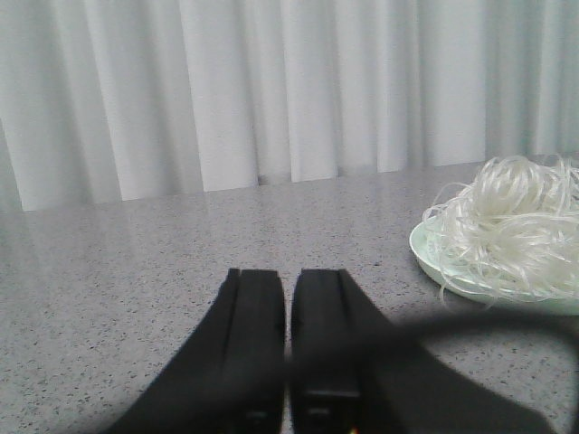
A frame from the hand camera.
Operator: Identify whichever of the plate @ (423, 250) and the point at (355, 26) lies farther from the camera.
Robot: point at (355, 26)
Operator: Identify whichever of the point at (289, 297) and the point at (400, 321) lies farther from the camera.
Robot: point at (289, 297)
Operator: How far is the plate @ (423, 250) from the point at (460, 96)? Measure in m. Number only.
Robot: 0.421
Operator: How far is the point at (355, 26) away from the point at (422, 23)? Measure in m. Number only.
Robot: 0.110
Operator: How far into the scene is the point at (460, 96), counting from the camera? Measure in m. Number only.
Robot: 0.721
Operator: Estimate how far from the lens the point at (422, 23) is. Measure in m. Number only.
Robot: 0.718
